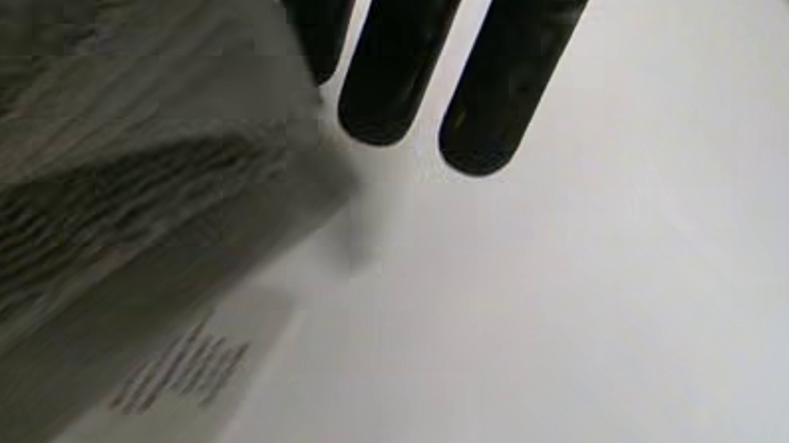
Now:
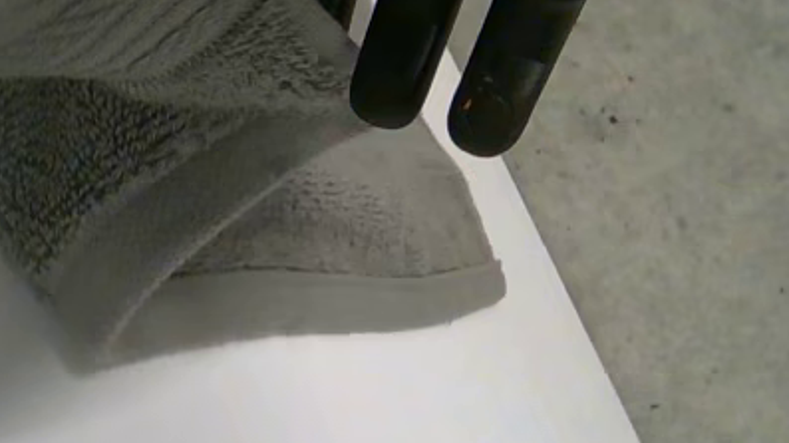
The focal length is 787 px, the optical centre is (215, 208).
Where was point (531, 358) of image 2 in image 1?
[765, 124]
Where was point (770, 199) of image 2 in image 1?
out of view
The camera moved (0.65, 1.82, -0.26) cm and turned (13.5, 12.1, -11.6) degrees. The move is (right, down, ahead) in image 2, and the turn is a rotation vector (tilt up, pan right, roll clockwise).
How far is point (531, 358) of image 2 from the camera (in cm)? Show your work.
In image 1: (765, 124)
Lens distortion: too large to triangulate
Depth ≈ 41.4 cm
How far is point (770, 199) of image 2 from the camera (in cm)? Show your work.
In image 1: out of view, so can't triangulate
Depth ≈ 48.5 cm
